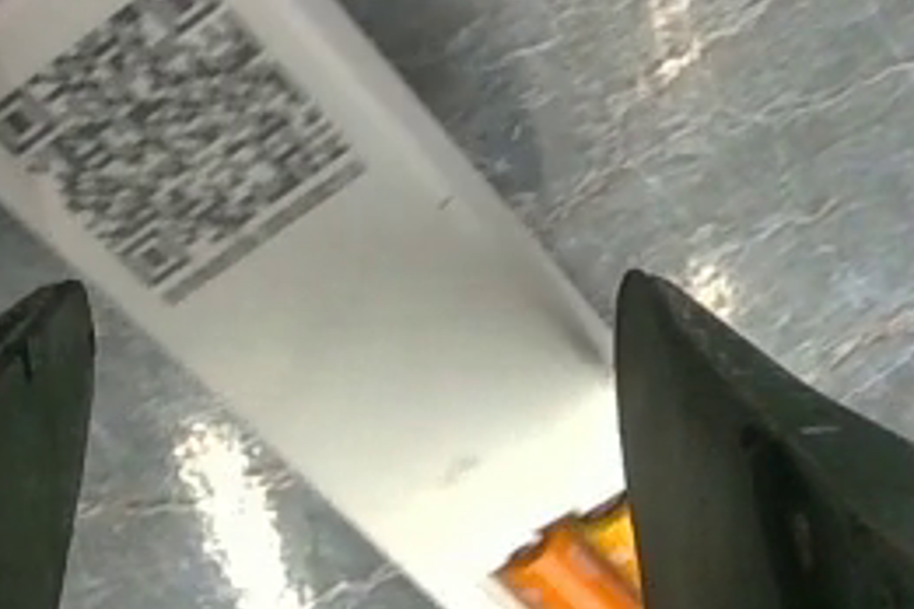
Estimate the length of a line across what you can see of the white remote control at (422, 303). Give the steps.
True span ~ 3.7 cm
Endpoints: (263, 443), (519, 220)
Span in pixels = sqrt((519 - 263)**2 + (443 - 220)**2) = 340 px
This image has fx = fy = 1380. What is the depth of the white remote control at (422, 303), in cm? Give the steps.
Depth = focal length * true span / span in pixels = 1380 * 3.7 / 340 = 15.0 cm
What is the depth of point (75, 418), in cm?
14.7
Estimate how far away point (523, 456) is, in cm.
15.8
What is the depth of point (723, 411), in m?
0.107
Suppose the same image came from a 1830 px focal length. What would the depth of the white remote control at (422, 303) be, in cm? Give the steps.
Depth = focal length * true span / span in pixels = 1830 * 3.7 / 340 = 19.9 cm
